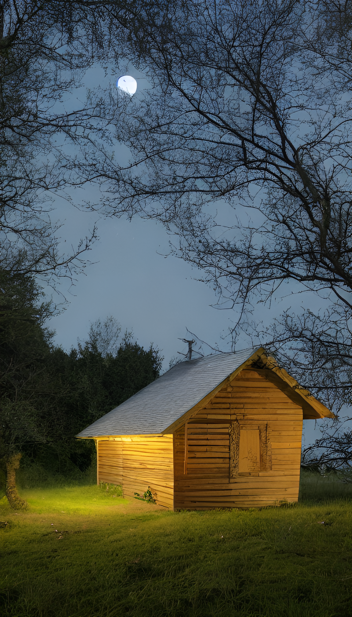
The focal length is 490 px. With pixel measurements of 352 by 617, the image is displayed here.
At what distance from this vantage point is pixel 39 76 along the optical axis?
8477 millimetres

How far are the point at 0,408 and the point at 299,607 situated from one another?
1112 cm

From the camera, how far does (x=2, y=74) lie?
795cm

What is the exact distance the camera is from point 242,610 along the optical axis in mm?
6832

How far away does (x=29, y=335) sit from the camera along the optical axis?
74.6 feet

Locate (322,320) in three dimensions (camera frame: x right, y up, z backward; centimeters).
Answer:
(231, -18, -774)

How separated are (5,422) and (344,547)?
1005cm

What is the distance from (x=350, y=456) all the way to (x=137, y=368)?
23229 mm

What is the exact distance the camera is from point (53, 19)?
7.79 metres

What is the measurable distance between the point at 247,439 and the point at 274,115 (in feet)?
38.4

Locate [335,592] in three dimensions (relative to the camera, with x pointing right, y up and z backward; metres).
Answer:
(2.44, -4.33, -7.50)

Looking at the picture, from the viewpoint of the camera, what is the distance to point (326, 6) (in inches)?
313

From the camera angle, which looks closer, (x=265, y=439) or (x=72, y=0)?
(x=72, y=0)

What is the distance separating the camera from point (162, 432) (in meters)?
14.7

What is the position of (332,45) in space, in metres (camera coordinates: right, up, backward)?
(2.63, 4.41, -8.27)

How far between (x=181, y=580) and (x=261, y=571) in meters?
1.50

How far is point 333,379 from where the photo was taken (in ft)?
24.7

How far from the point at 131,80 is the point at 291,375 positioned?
218 inches

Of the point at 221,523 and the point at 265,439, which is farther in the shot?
the point at 265,439

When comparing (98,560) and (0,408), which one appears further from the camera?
(0,408)

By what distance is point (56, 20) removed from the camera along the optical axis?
7.79m

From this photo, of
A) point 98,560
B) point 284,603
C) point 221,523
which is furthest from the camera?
point 221,523

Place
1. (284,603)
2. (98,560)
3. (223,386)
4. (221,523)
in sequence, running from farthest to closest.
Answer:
(223,386) > (221,523) > (98,560) > (284,603)
